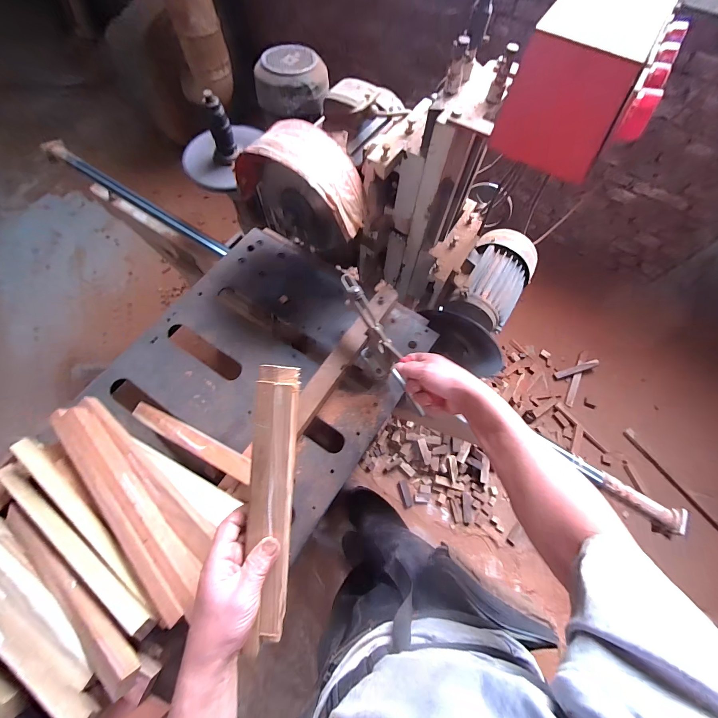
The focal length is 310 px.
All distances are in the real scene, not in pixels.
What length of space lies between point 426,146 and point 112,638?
2.709 feet

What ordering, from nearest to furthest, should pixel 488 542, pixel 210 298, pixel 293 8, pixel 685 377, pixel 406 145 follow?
1. pixel 406 145
2. pixel 210 298
3. pixel 488 542
4. pixel 685 377
5. pixel 293 8

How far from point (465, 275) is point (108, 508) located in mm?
788

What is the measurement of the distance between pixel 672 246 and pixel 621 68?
1.606m

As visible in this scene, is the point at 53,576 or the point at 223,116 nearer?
the point at 53,576

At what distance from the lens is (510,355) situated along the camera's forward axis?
4.891 ft

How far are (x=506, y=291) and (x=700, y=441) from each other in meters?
1.436

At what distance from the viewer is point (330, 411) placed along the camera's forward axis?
0.582 metres

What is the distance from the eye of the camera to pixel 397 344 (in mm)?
649

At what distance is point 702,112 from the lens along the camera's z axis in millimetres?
1074

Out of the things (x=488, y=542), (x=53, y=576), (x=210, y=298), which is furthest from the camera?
(x=488, y=542)

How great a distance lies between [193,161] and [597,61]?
0.823 metres

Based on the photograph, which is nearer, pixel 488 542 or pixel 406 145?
pixel 406 145

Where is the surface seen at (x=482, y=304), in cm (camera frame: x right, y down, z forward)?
(28.2, -12.5, 70.3)

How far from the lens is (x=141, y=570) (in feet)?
1.291

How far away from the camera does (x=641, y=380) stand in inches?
58.17

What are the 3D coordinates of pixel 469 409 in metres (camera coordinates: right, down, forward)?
(0.151, 0.068, 0.418)

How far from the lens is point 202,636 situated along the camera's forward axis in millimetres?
285

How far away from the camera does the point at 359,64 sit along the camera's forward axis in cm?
170.5

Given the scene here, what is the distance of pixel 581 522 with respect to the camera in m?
0.306

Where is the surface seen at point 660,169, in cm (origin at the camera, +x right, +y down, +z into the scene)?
(121.9, -76.7, 124.4)

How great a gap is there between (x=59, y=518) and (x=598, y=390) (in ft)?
5.953

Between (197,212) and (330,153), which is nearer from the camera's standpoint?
(330,153)
